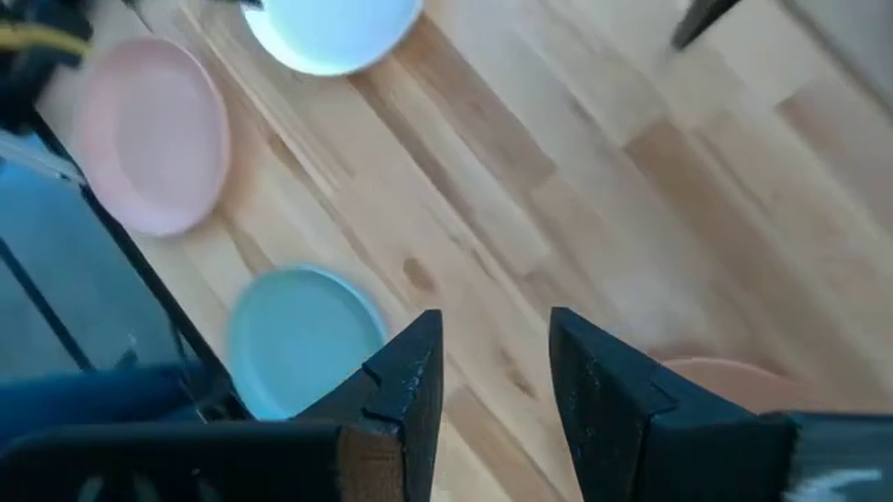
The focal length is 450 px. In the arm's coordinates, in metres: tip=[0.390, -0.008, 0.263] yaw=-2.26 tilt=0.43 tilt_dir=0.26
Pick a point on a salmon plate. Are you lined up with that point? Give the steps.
Salmon plate: at (712, 368)
Spot straight below the gripper: (588, 240)
Error right in the picture: about 0.094 m
Error up in the picture: about -0.096 m
Picture right, in the arm's axes = (cos(yaw), sin(yaw)) = (cos(-2.26), sin(-2.26)) = (-0.636, -0.772)
Picture up, in the arm's axes = (-sin(yaw), cos(yaw)) = (0.772, -0.636)
Move = error right * picture right + error up * picture up = 0.094 * (-0.636, -0.772) + (-0.096) * (0.772, -0.636) = (-0.134, -0.012) m
Target = tip + move = (0.390, -0.008) + (-0.134, -0.012) = (0.256, -0.020) m
Length of the move = sqrt((-0.134)^2 + (-0.012)^2) = 0.135 m
Lined up (within 0.02 m)? 0.135 >= 0.02, so no
